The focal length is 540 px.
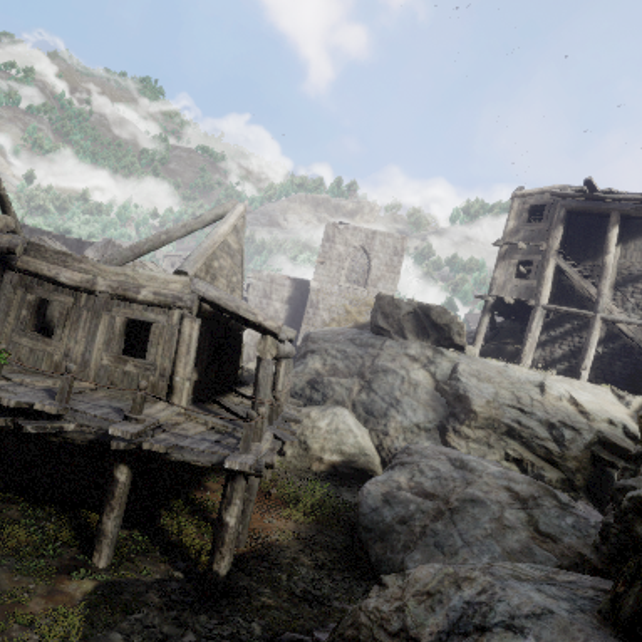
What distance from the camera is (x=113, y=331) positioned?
41.0 ft

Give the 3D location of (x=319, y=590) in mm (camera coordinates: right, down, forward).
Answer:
(-97, 5316, 11041)

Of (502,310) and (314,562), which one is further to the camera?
(502,310)

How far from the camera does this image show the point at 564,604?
556cm

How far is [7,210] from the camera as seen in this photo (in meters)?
19.2

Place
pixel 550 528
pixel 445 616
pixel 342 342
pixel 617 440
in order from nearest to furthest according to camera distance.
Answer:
pixel 445 616 < pixel 550 528 < pixel 617 440 < pixel 342 342

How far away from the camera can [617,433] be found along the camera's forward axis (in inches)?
777

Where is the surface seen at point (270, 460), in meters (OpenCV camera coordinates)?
(-1.06, 2.76, 10.91)

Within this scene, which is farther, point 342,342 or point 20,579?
point 342,342

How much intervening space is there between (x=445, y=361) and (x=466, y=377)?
4.39 ft

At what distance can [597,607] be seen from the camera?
5611 mm

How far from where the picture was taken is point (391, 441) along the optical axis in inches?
810

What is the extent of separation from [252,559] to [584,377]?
1792 cm

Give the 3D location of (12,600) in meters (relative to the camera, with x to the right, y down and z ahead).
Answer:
(-4.77, 4.28, 8.15)

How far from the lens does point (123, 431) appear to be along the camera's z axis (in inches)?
372

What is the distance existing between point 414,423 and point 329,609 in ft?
35.8

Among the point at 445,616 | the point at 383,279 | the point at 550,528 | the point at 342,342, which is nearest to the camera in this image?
the point at 445,616

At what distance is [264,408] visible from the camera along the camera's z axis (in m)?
11.3

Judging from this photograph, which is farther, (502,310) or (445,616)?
(502,310)

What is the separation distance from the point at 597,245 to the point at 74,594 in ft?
86.8

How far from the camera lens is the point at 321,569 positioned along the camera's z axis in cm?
1204

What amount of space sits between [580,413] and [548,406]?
3.36 feet

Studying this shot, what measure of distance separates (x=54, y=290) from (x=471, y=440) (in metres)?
14.4
